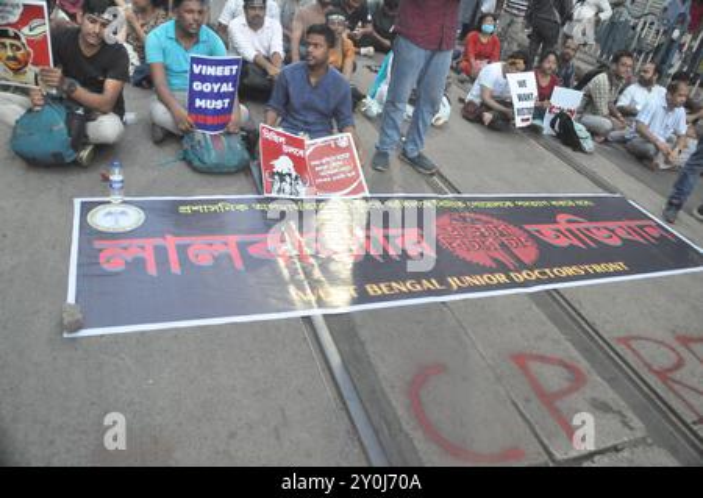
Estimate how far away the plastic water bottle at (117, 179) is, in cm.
323.4
